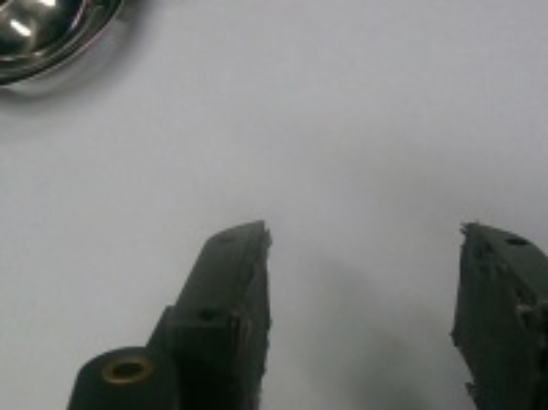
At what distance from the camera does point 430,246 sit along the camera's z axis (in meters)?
0.140

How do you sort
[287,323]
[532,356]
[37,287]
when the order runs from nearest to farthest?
[532,356]
[287,323]
[37,287]

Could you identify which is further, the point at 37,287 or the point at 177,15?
the point at 177,15

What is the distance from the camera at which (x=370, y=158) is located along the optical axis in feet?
0.519

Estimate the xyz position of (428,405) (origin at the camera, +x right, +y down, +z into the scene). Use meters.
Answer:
(0.032, 0.042, 0.121)

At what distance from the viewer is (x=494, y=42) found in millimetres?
168

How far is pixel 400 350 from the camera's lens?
129mm

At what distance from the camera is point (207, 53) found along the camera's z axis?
196mm

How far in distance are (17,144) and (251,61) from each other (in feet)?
0.261

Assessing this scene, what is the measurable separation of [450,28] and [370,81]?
0.094 ft

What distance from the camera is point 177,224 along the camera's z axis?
0.535 feet

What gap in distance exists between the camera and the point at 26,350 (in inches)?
6.11

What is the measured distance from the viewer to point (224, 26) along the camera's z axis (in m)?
0.201

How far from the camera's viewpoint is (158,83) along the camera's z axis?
0.638 ft

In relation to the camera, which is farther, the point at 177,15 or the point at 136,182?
the point at 177,15

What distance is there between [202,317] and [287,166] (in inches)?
3.62

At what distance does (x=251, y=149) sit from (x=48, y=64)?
0.075 metres

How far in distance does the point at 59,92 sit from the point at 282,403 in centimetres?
13.3

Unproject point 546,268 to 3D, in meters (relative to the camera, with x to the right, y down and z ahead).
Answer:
(0.038, 0.009, 0.081)

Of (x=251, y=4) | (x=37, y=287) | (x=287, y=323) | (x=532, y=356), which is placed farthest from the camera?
(x=251, y=4)

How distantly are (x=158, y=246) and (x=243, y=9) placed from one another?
89mm

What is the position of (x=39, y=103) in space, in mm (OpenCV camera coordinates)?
(-77, -33, 205)

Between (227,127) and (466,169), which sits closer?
(466,169)
